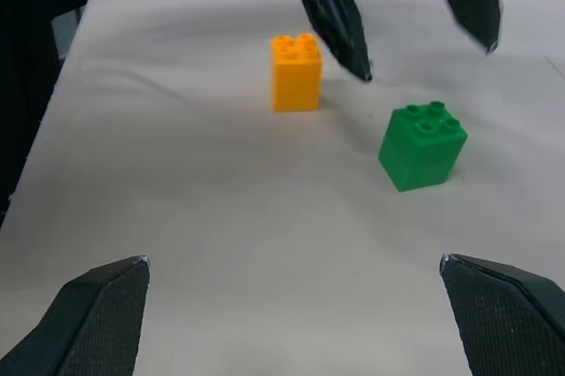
- What is the longest measurement of the yellow-orange cube at column 297, row 71? [mm]
- 46 mm.
- distance from camera to the green cube at column 424, row 145? [mm]
- 221 mm.
- Ignore everything else; how wide is the yellow-orange cube at column 297, row 71? [mm]
- 32 mm.
- Report the point-to-point distance between the yellow-orange cube at column 297, row 71 and the green cube at column 424, row 145. [mm]
- 95 mm.
- So how far away from us is the yellow-orange cube at column 297, row 71 in this picture? [mm]
- 267 mm.
